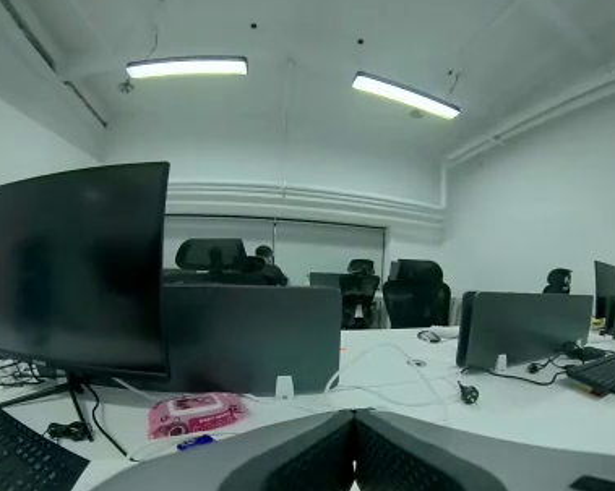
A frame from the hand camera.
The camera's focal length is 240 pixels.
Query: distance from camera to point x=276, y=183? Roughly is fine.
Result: 3.1 metres
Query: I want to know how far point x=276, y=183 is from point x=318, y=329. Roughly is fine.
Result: 2.8 metres
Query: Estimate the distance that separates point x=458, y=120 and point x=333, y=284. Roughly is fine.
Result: 3.0 metres
